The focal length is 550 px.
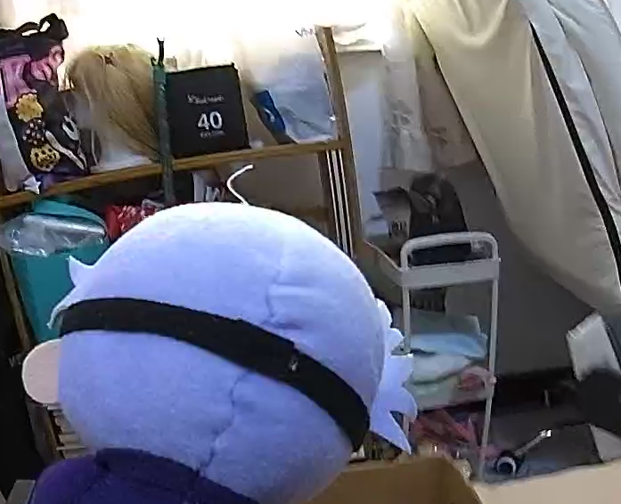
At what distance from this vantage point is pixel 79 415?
88mm

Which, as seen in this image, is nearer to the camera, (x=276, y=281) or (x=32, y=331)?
(x=276, y=281)

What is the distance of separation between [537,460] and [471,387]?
0.408 metres

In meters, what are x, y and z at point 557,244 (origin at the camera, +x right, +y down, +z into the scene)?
(0.444, -0.031, 0.912)

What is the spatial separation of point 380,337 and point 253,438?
36 mm

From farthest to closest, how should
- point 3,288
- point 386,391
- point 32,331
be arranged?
point 3,288 > point 32,331 > point 386,391

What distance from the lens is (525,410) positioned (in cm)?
140.7

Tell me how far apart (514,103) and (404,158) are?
363mm

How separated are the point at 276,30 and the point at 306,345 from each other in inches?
39.98

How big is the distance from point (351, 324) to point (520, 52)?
0.817m

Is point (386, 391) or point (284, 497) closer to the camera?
point (284, 497)

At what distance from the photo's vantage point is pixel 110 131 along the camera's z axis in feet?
3.280

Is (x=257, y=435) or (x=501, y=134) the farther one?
(x=501, y=134)

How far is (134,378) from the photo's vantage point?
84 mm

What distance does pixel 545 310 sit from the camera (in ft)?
4.808

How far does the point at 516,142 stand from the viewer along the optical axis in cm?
92.7

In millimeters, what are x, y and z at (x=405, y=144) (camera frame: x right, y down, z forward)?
(217, -237, 1194)

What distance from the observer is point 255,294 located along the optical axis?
0.092 metres

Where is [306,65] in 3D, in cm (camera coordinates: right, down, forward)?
(0.8, -35.3, 101.1)

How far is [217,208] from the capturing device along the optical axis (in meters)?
0.107

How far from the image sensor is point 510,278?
56.34 inches

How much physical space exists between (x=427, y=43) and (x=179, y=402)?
125.1cm

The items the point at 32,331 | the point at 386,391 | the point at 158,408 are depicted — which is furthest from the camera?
the point at 32,331
